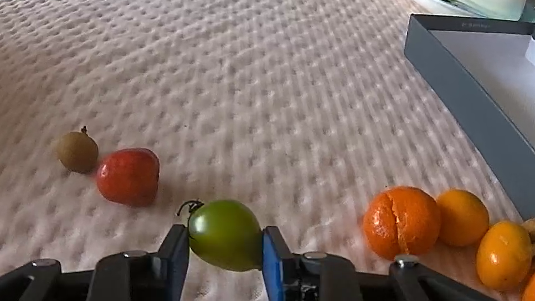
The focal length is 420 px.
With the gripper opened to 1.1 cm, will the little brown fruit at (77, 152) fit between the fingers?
No
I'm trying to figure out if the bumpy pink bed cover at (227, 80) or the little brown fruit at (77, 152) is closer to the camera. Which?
The little brown fruit
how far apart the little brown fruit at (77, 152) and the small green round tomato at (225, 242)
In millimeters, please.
135 mm
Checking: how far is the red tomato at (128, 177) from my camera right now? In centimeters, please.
21.3 cm
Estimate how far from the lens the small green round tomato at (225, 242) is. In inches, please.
5.6 in
